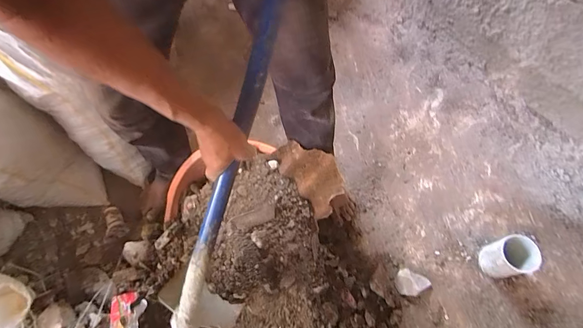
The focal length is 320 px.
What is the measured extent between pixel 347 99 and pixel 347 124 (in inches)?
4.17

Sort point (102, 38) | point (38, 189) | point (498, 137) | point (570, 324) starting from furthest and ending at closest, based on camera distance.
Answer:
1. point (498, 137)
2. point (38, 189)
3. point (570, 324)
4. point (102, 38)

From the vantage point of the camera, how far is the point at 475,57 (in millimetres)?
1089

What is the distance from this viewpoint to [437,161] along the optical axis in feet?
3.394

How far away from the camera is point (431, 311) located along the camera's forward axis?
32.59 inches

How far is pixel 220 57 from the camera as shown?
4.450 ft

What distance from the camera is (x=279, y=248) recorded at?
32.31 inches

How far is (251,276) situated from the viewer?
2.507 feet

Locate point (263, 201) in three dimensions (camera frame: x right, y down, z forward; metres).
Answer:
(-0.074, 0.100, 0.860)

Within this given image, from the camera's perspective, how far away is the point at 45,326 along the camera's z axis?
79.8 cm

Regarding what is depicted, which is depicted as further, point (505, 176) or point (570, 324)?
point (505, 176)

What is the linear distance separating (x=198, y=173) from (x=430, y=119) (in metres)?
0.790

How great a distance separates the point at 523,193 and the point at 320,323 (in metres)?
0.691

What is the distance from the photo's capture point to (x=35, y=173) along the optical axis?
81.5cm

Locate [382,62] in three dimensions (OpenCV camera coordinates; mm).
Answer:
(351, -393, 1243)

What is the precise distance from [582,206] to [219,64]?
130.7 cm

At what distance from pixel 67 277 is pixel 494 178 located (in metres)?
1.278

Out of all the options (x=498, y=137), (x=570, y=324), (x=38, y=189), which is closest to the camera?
(x=570, y=324)

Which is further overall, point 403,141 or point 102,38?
point 403,141

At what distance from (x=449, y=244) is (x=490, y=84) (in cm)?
57.0

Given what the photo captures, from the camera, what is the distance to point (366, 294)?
87.3 centimetres

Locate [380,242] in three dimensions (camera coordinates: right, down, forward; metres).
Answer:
(0.261, 0.229, 0.940)

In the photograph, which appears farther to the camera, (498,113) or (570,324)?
(498,113)
